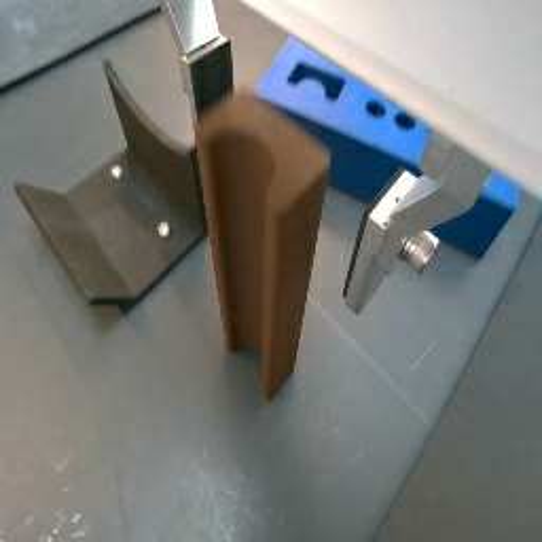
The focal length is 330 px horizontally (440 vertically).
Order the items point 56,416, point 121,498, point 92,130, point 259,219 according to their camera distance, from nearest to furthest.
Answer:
point 259,219, point 121,498, point 56,416, point 92,130

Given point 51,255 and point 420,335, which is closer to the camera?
point 420,335

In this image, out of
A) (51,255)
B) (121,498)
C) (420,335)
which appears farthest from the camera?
(51,255)

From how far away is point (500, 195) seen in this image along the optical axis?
0.826ft

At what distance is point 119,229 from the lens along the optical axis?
0.947ft

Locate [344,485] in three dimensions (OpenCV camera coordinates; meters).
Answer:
(0.051, 0.104, 0.211)

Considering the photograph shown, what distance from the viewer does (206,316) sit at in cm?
26.2

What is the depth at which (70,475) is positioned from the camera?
212 mm

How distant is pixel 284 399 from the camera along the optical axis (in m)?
0.23

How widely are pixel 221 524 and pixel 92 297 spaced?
0.459ft

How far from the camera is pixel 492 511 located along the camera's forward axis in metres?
0.17

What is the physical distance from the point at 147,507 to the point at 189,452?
0.03m

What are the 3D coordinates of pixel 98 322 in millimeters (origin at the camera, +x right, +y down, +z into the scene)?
(-130, 31, 258)

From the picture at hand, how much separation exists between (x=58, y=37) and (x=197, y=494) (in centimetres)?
43.0

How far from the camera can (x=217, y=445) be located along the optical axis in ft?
0.72

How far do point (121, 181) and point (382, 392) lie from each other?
0.878 feet

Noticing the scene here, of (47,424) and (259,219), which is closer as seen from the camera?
(259,219)

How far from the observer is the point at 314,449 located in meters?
0.22

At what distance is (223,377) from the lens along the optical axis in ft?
0.79

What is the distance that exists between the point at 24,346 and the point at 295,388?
0.21 m

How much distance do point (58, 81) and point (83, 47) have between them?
0.05m

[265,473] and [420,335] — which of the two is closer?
[265,473]

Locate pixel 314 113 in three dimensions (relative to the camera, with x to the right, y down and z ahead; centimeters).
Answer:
(4.4, -10.5, 29.2)
